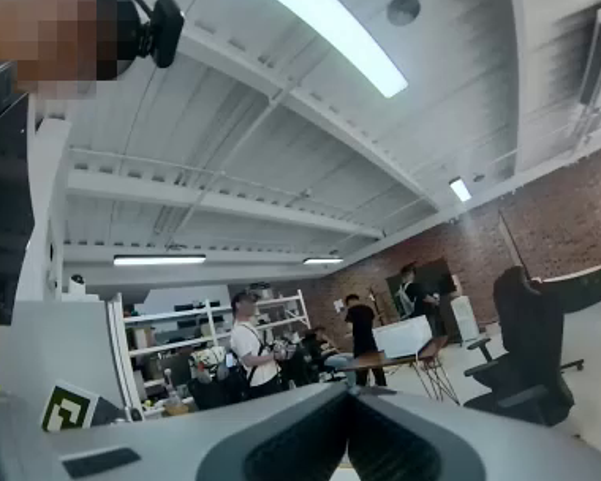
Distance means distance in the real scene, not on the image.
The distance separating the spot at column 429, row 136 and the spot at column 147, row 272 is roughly 180.0 in.
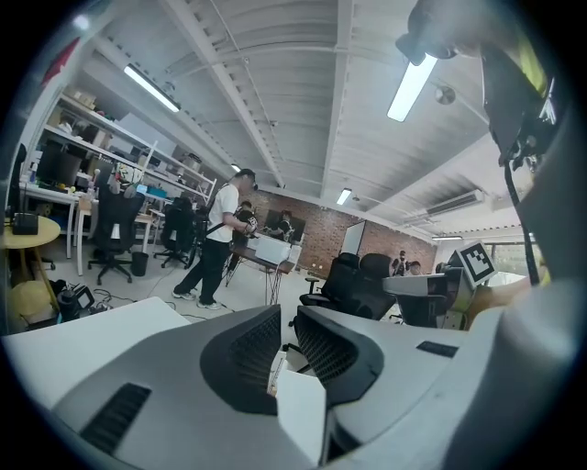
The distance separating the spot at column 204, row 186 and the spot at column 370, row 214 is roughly 212.1 in.
